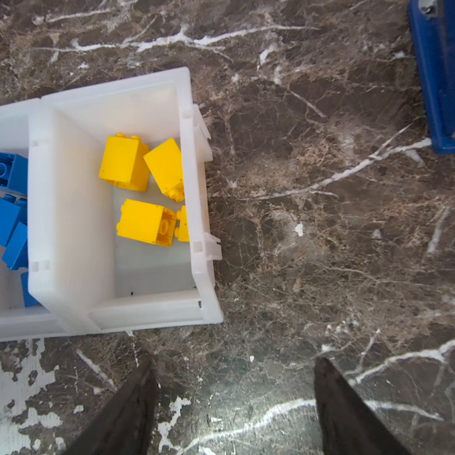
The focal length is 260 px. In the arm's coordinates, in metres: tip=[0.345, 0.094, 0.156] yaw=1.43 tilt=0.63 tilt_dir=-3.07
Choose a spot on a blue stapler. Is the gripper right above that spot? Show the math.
Blue stapler: at (454, 74)
Where the gripper would land: (254, 310)
Offset right in the image: about 0.165 m
Offset up in the image: about 0.181 m
Image right, in the arm's axes = (cos(yaw), sin(yaw)) = (cos(1.43), sin(1.43)) = (0.140, 0.990)
Image up, in the arm's axes = (-sin(yaw), cos(yaw)) = (-0.990, 0.140)
Move = offset right * image right + offset up * image up = 0.165 * (0.140, 0.990) + 0.181 * (-0.990, 0.140) = (-0.156, 0.189) m
Goal = tip + move = (0.345, 0.094) + (-0.156, 0.189) = (0.189, 0.283) m
Length of the move = sqrt((-0.156)^2 + 0.189^2) = 0.245 m
Lined up (within 0.02 m)? 0.245 >= 0.02, so no
